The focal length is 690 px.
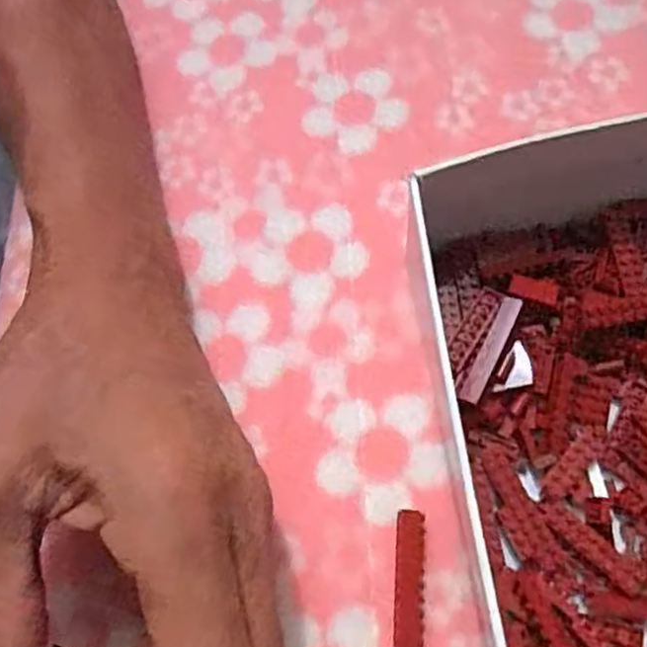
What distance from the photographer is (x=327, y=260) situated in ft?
0.88

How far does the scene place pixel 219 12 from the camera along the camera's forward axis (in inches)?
12.30

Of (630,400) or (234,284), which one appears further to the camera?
(234,284)

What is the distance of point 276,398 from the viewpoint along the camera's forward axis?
0.25m

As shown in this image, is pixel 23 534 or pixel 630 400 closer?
pixel 23 534

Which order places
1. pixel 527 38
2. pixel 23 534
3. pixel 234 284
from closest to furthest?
pixel 23 534 < pixel 234 284 < pixel 527 38

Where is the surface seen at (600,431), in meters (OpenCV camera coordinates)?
(0.091, 0.035, 0.232)

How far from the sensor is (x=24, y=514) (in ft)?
0.58

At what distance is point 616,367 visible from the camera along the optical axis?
0.778 feet

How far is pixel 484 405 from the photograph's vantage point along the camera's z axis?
232 mm

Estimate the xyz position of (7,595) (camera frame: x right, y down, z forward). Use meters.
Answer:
(-0.079, 0.068, 0.176)

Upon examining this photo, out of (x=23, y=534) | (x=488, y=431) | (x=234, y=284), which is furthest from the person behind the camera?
(x=234, y=284)

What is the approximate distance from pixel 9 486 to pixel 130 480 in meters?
0.04

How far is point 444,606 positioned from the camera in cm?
22.3

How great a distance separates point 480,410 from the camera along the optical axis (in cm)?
23.2

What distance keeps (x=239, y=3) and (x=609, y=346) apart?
8.76 inches

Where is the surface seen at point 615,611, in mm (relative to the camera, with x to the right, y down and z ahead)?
(87, 85, 213)

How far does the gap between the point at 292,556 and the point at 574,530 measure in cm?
8.9

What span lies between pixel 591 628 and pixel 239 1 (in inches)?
11.31

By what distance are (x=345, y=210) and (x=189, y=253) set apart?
0.06 metres

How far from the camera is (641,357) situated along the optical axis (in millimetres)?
237

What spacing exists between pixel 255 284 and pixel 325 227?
1.44 inches

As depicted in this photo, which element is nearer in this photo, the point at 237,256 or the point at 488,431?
the point at 488,431
